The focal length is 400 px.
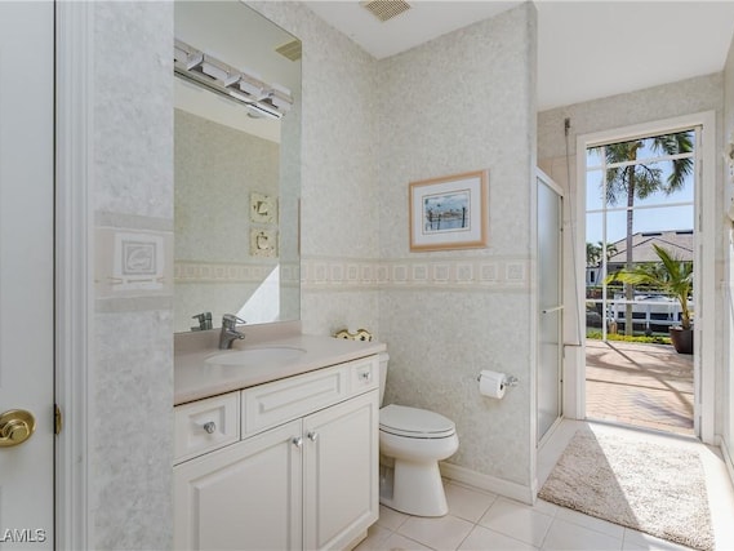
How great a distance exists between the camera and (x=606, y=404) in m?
3.64

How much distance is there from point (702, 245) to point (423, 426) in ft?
8.26

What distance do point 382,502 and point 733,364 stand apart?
222 cm

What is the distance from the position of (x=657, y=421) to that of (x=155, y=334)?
3.80 metres

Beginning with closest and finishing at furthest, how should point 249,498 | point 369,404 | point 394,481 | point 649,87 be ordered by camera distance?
1. point 249,498
2. point 369,404
3. point 394,481
4. point 649,87

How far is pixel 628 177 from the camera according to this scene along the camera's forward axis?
3699 mm

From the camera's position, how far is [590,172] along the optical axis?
3.54 m

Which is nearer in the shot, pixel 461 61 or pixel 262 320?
pixel 262 320

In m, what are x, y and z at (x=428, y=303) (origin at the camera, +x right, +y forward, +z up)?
(0.38, 2.46, -0.17)

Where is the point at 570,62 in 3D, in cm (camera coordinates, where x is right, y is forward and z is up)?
(139, 274, 145)

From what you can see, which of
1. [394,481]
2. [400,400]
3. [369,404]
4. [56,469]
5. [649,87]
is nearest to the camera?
[56,469]

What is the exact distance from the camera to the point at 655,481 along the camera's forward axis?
2302mm

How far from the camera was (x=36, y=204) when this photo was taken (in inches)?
31.3

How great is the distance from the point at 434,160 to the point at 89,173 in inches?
76.9

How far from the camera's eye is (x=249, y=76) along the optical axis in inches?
75.0

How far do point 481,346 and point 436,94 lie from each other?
1.51m

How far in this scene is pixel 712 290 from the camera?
2.83m

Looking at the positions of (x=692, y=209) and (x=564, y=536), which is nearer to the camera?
(x=564, y=536)

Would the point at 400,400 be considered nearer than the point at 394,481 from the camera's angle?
No

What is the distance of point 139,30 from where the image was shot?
0.90 metres

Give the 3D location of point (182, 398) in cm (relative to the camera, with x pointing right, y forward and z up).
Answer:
(-48, 104, -32)

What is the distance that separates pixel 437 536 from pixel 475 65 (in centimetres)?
244

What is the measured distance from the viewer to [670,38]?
97.0 inches
